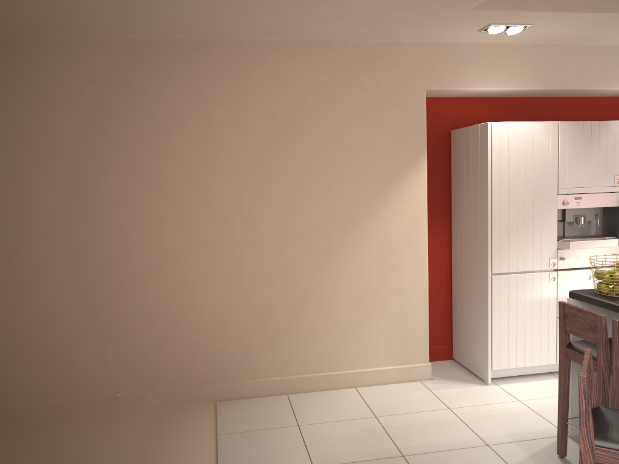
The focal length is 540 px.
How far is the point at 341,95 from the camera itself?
14.9 ft

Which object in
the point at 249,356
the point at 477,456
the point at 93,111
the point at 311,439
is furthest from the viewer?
the point at 249,356

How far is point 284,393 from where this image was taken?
4627 mm

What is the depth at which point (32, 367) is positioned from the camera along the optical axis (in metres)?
4.27

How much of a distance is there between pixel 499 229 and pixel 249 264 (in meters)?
2.14

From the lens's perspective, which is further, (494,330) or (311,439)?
(494,330)

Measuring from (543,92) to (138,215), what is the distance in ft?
12.6

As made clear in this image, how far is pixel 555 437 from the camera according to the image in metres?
3.73

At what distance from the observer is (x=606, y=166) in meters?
4.69

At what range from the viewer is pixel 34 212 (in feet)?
13.7

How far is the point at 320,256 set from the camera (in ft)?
15.1

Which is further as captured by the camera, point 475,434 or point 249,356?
point 249,356

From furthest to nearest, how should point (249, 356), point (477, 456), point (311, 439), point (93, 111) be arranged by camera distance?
1. point (249, 356)
2. point (93, 111)
3. point (311, 439)
4. point (477, 456)

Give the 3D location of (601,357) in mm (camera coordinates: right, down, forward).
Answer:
(1655, 728, 3035)

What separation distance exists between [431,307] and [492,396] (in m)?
1.09

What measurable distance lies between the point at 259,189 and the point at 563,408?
2.73 m

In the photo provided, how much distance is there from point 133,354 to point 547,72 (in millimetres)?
4374

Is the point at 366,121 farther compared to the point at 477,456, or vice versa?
the point at 366,121

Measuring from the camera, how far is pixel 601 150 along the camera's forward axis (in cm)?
467

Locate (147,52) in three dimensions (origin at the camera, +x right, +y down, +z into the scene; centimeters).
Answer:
(-128, -139, 423)

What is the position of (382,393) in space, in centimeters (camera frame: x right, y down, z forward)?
(62, 141, 458)

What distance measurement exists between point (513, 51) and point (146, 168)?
3345 millimetres

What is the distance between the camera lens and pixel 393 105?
462 cm
